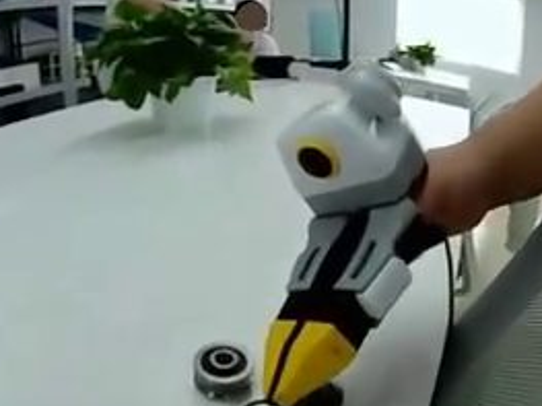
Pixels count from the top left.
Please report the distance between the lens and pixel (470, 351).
Maybe 33.7 cm.
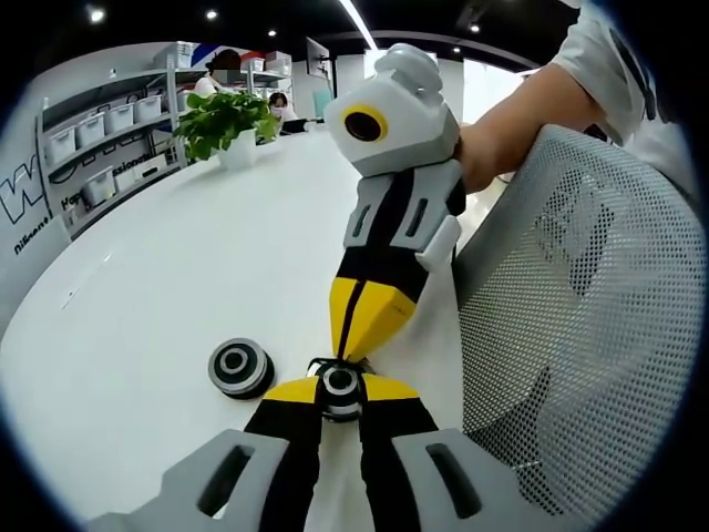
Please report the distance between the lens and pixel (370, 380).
Maybe 10.3 cm.
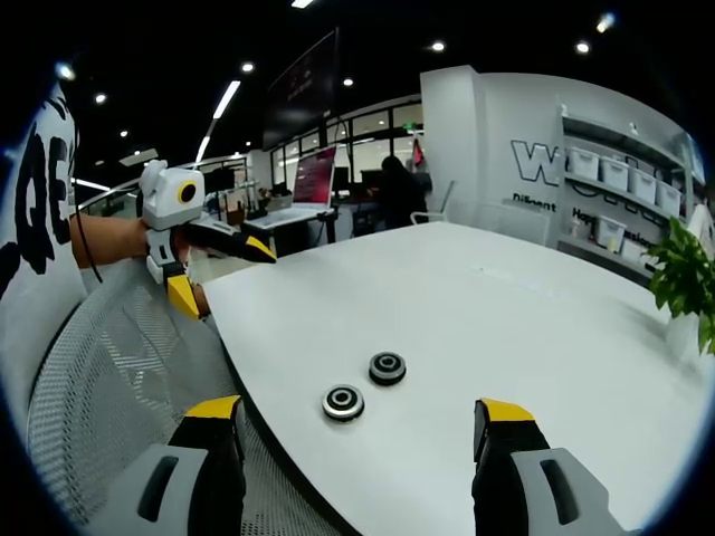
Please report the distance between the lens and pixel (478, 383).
Maybe 24.4 cm.
